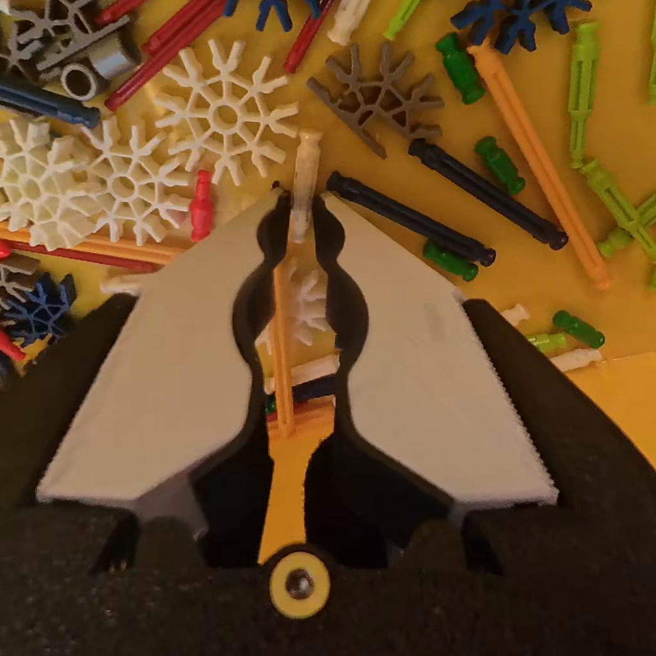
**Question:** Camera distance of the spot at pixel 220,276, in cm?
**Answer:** 10cm

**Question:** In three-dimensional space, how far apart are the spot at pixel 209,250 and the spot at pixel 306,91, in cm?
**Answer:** 5cm

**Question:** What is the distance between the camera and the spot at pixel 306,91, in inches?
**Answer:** 5in

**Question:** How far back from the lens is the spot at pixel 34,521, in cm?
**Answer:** 6cm

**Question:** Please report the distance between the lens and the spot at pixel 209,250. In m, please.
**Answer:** 0.11m

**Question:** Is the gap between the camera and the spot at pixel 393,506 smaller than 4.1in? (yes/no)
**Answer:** Yes

